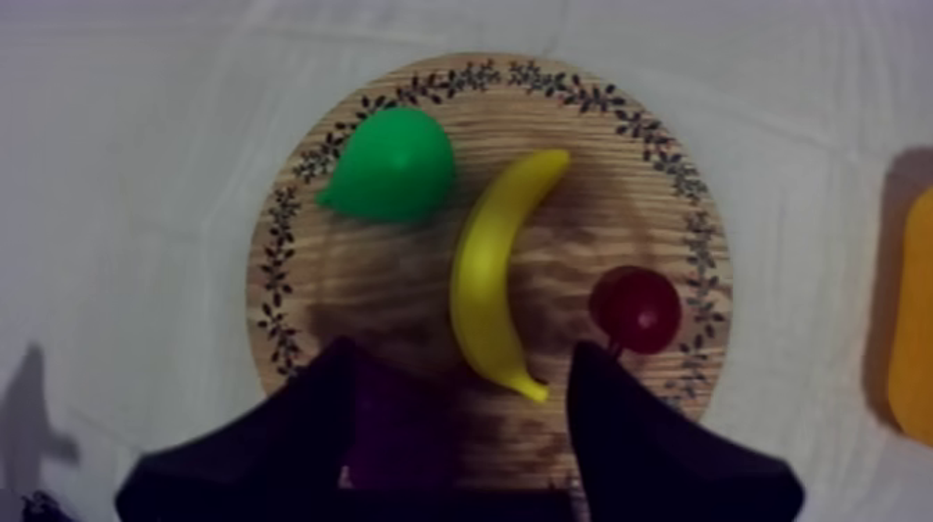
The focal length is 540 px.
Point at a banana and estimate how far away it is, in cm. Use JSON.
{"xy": [489, 264], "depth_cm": 29.6}
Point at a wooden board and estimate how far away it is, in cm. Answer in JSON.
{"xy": [632, 152], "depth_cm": 32.1}
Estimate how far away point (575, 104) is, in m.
0.33
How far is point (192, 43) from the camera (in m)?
0.36
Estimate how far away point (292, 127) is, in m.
0.35
